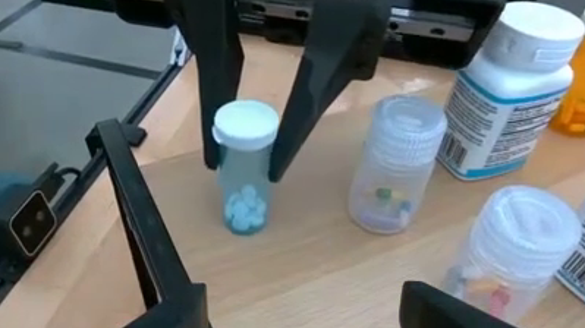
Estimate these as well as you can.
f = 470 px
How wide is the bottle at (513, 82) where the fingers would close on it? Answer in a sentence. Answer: The bottle at (513, 82) has a width of 5.0 centimetres.
